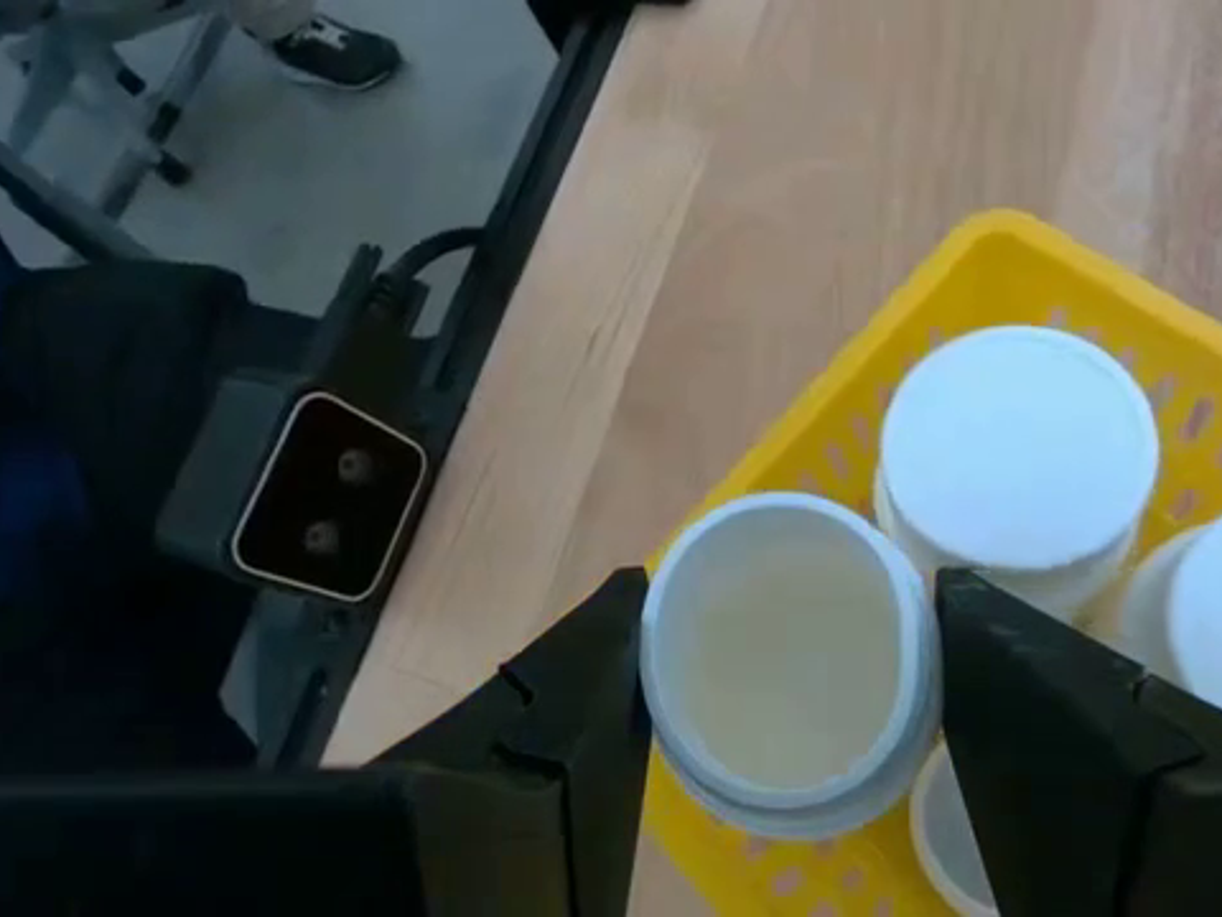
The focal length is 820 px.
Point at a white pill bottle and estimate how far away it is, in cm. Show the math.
Position in the image: (787, 653)
Edge pixels: (767, 495), (816, 838)
Size in pixels = √((816 - 767)² + (838 - 495)²) = 346 px
True size ≈ 3.7 cm
Distance = focal length · true size / size in pixels = 820 · 3.7 / 346 = 8.8 cm
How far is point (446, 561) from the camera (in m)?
0.209
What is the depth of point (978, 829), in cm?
8.9
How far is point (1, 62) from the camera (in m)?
1.702
